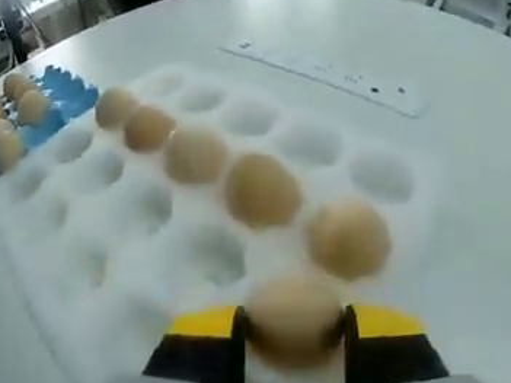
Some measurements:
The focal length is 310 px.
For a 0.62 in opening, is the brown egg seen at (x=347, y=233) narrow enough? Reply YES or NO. NO
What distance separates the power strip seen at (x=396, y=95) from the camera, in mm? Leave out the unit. 321
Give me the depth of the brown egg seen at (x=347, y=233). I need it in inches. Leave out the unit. 5.3
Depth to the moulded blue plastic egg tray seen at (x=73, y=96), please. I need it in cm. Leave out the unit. 27.4
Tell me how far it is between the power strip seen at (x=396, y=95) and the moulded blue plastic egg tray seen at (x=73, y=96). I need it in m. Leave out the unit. 0.367
